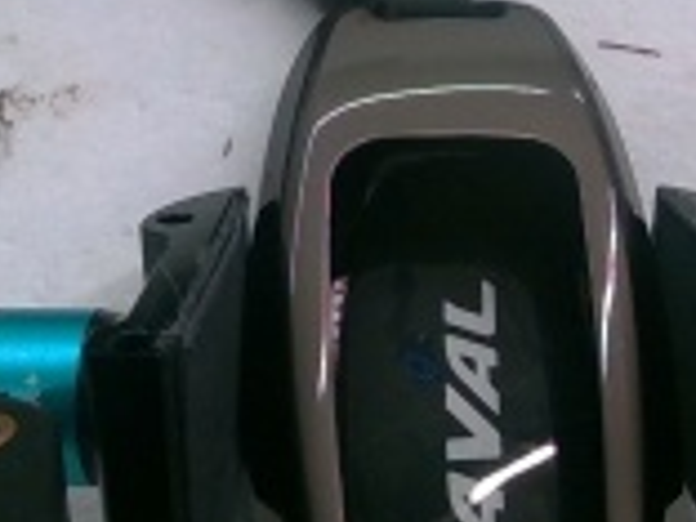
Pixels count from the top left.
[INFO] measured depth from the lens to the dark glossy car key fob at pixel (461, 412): 0.087 meters.
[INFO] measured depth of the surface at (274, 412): 0.089 meters.
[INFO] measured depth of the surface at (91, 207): 0.121 meters.
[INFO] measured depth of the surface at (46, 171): 0.123 meters.
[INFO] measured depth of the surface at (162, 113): 0.127 meters.
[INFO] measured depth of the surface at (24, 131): 0.126 meters.
